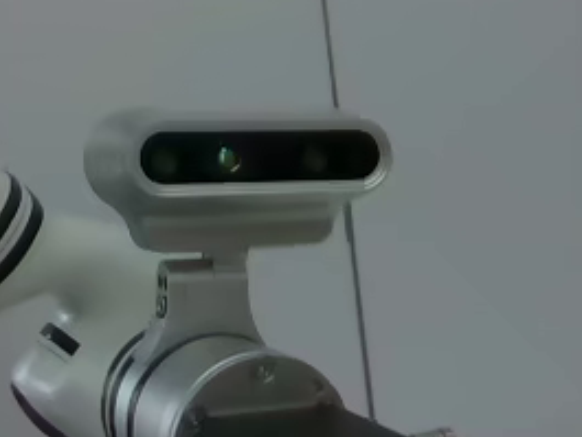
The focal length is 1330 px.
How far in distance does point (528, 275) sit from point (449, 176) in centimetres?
8.4

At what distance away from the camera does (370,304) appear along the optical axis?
86.5cm

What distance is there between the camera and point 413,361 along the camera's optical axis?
0.871m

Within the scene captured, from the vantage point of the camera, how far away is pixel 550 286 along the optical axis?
2.849ft

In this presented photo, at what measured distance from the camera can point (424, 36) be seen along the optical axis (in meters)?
0.849

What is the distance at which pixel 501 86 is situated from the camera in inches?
33.64

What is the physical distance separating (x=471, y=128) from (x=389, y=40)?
77mm

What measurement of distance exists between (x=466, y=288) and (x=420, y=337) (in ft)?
0.144

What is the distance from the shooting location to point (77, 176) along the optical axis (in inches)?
33.20

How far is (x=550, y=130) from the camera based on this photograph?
33.80 inches

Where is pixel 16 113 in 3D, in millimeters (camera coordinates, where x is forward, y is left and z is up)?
(836, 172, 66)

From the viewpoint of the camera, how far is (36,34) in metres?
0.833

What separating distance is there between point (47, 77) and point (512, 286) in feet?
1.075

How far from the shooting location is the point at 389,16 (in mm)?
847

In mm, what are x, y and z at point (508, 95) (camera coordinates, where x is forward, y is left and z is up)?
(855, -140, 79)

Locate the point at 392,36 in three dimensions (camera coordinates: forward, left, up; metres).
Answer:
(0.848, -0.065, 0.117)

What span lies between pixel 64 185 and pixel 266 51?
0.504 feet
